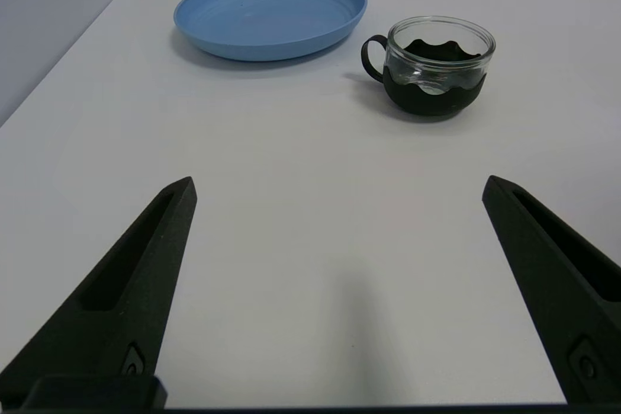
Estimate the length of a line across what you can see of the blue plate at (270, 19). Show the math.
Real size ≈ 18.8 cm
Opposite edges: (175, 24), (357, 24)
Apparent size = 357 − 175 = 182 px
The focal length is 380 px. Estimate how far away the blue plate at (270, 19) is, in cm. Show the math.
Depth = focal length × real size ÷ apparent size = 380 × 18.8 ÷ 182 = 39.3 cm
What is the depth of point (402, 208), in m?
0.24
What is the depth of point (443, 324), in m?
0.18
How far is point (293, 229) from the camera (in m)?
0.23
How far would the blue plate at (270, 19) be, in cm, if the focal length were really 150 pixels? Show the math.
Depth = focal length × real size ÷ apparent size = 150 × 18.8 ÷ 182 = 15.5 cm
